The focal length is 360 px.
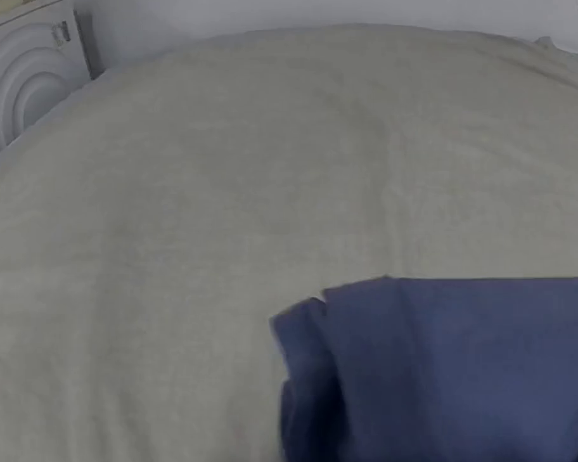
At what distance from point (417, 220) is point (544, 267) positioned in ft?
0.280

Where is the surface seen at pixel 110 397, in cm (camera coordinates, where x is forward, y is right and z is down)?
(16.7, -10.0, 7.8)

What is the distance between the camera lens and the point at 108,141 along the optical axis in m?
0.442

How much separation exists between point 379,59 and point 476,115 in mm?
249

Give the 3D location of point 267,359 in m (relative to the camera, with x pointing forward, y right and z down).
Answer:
(0.167, -0.012, 0.060)

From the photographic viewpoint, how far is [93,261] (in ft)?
0.838

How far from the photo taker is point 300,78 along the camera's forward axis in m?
0.472

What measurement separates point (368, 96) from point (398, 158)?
5.80 inches

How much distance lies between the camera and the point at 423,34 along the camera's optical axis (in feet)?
2.422

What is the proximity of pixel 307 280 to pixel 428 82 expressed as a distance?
349 mm

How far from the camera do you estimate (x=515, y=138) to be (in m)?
0.292

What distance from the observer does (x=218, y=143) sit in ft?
1.153

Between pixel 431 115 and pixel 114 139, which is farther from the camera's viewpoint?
pixel 114 139

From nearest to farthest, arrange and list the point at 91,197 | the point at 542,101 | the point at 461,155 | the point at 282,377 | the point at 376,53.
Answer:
1. the point at 282,377
2. the point at 461,155
3. the point at 91,197
4. the point at 542,101
5. the point at 376,53

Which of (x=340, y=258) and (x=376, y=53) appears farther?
(x=376, y=53)

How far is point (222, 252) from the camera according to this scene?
23.0 centimetres

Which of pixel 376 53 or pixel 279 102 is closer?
pixel 279 102

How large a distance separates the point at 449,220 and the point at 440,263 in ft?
0.133

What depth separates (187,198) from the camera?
0.940ft

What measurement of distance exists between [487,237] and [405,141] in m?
0.130

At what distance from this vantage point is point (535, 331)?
0.138 metres

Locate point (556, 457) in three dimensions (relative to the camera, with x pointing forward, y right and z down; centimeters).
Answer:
(9.8, 10.7, 9.2)

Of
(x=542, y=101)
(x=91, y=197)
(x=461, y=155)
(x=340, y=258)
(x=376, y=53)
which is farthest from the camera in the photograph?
(x=376, y=53)
